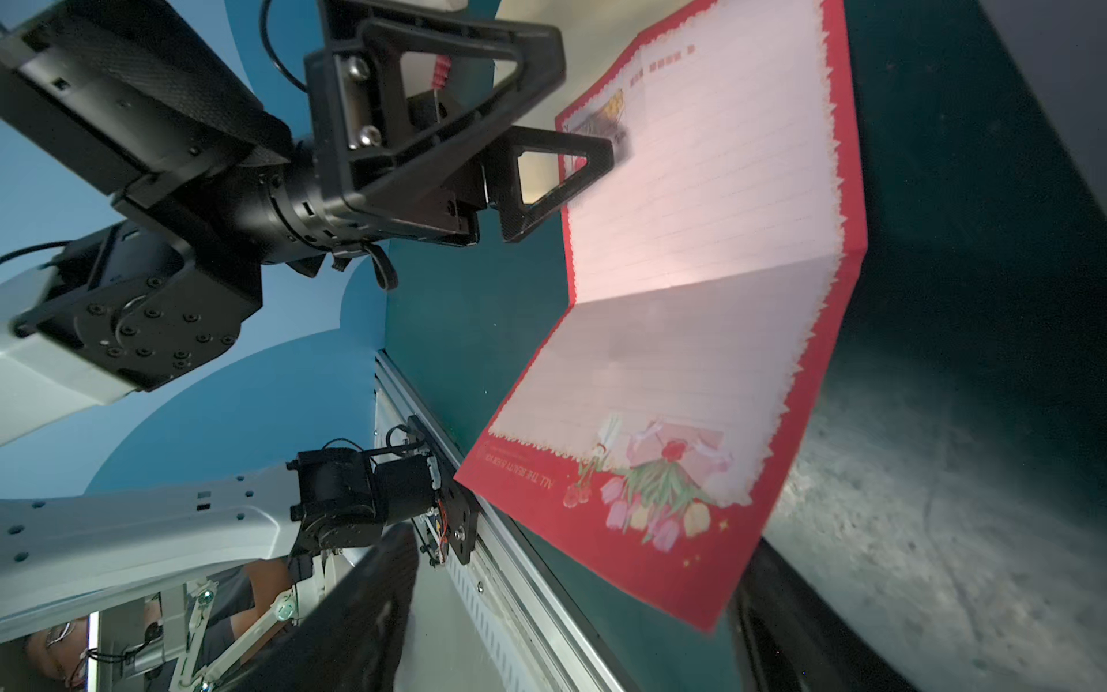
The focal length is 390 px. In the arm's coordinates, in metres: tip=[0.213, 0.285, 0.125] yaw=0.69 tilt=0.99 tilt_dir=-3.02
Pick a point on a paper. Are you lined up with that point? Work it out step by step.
Paper: pixel (747, 70)
Going straight down, the gripper lands at: (770, 455)
Offset right in the image ~ -0.007 m
Offset up in the image ~ 0.155 m
Image right, in the arm's axes = (cos(yaw), sin(yaw)) = (cos(0.69), sin(0.69)) = (0.771, 0.637)
Image up, in the arm's axes = (-sin(yaw), cos(yaw)) = (-0.637, 0.771)
Move = offset right * image right + offset up * image up = -0.007 * (0.771, 0.637) + 0.155 * (-0.637, 0.771) = (-0.104, 0.115) m
Target = tip + move = (0.213, 0.285) + (-0.104, 0.115) = (0.109, 0.400) m
Length of the move = sqrt((-0.104)**2 + 0.115**2) = 0.155 m
Lined up (within 0.02 m)? 0.155 >= 0.02, so no
